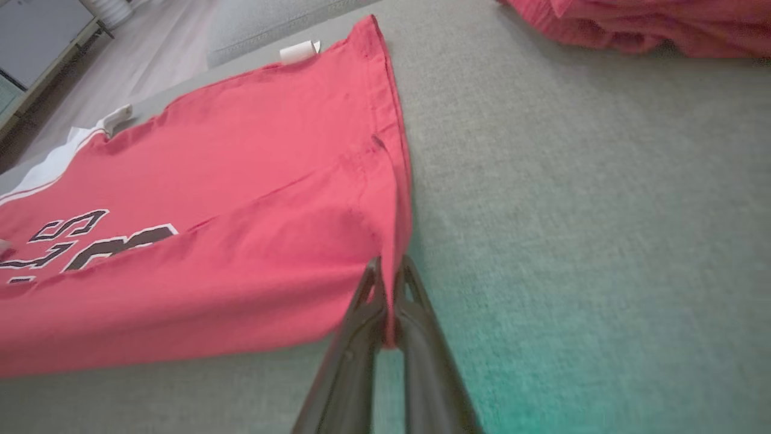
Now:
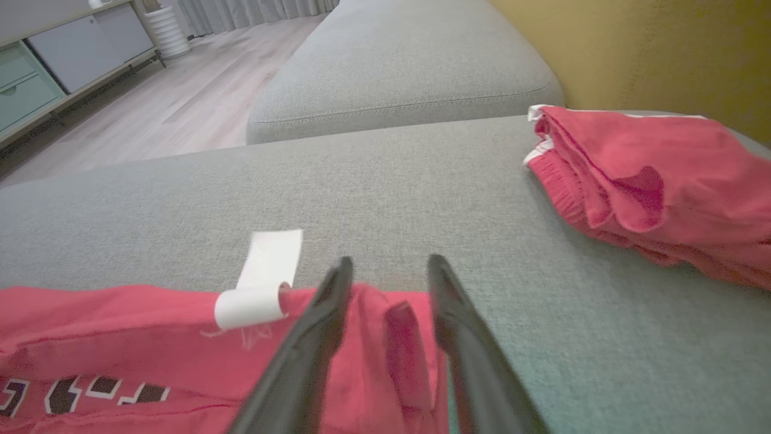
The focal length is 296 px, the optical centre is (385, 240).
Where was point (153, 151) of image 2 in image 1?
hidden
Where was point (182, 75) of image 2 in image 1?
[132, 41]
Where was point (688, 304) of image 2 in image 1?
[670, 84]
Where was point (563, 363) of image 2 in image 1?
[544, 159]
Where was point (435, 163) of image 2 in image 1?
[400, 23]
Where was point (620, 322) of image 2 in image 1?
[600, 113]
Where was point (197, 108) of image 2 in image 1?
[158, 72]
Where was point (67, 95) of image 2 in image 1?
[25, 92]
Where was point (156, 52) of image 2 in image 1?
[99, 23]
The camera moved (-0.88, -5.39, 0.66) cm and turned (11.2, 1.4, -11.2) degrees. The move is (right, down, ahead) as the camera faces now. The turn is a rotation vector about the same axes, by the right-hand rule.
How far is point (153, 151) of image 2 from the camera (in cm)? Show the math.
Match in image 1: hidden, so can't triangulate
Estimated depth ≈ 128.8 cm
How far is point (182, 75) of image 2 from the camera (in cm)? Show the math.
Match in image 1: (132, 41)
Lens distortion: too large to triangulate
Estimated depth ≈ 212.2 cm
